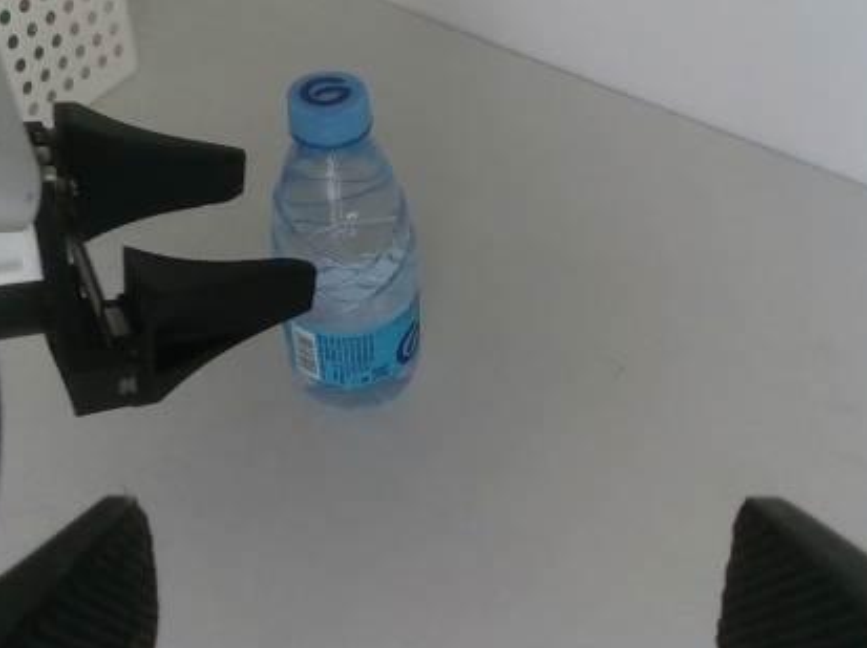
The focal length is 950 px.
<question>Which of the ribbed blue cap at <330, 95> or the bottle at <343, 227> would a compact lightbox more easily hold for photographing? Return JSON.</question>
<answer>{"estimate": "the ribbed blue cap"}</answer>
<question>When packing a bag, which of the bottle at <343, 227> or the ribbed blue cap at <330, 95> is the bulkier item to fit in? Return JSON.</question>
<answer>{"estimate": "the bottle"}</answer>
